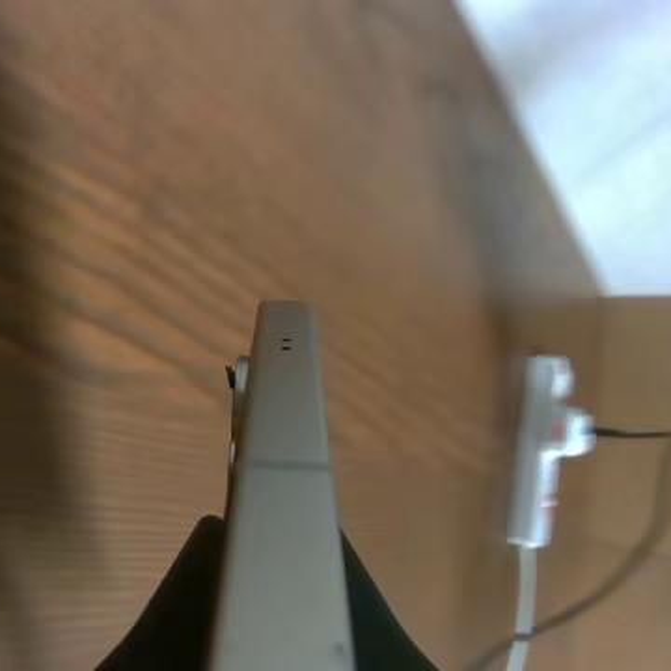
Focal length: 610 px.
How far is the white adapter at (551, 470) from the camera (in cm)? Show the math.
Real span ≈ 20.5 cm
Opposite edges: (545, 545), (562, 359)
Apparent span = √((562 - 545)² + (545 - 359)²) = 187 px
Depth = focal length · real span / apparent span = 610 · 20.5 / 187 = 66.9 cm
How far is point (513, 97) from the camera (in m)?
0.575
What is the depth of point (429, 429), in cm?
46.1
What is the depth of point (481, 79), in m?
0.513
